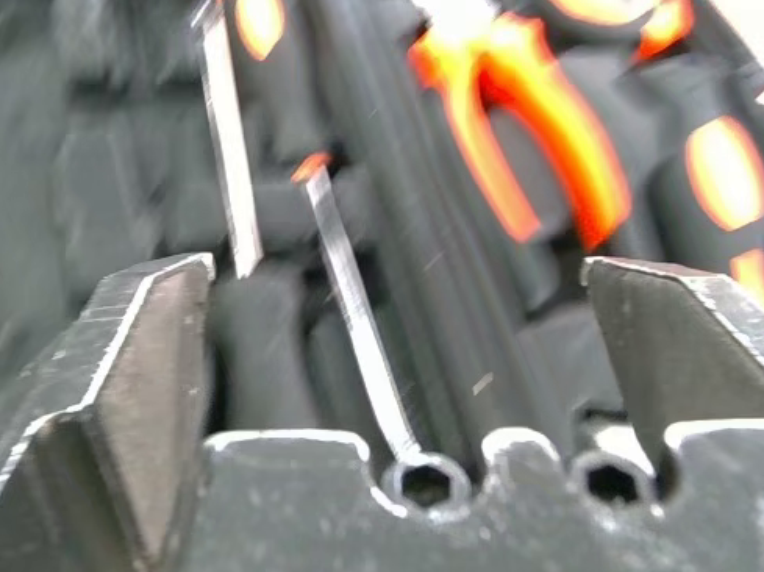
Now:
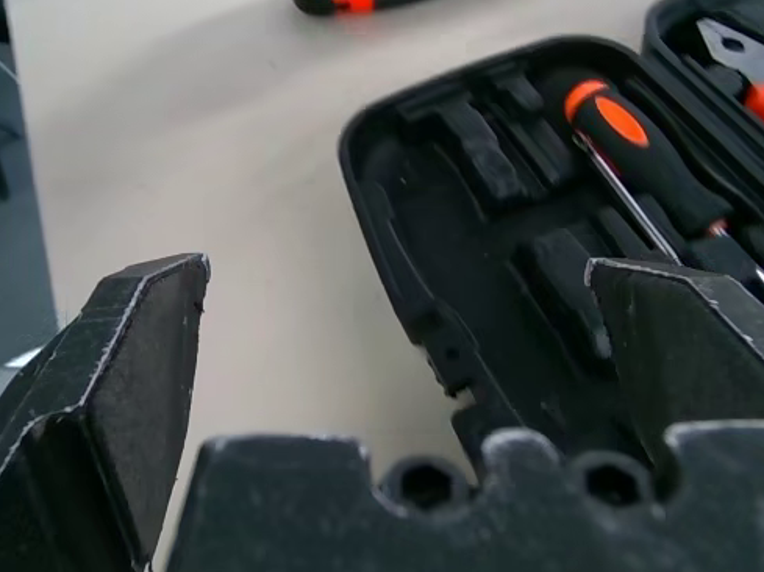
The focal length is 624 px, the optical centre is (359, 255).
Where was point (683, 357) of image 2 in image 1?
on the gripper
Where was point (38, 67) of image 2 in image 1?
out of view
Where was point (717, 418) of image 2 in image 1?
on the gripper
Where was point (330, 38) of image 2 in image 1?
out of view
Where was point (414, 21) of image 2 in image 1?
out of view
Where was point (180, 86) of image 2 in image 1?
out of view
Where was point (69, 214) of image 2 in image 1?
out of view
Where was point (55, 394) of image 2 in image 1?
on the gripper
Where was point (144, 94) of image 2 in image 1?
out of view
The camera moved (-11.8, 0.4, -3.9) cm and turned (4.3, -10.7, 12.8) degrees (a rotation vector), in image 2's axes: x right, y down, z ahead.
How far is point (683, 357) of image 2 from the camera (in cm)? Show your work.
Same point in image 1: it moves with the camera, so can't triangulate
Estimated depth ≈ 7.6 cm
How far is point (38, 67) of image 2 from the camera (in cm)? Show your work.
Same point in image 1: out of view, so can't triangulate
Estimated depth ≈ 36.1 cm
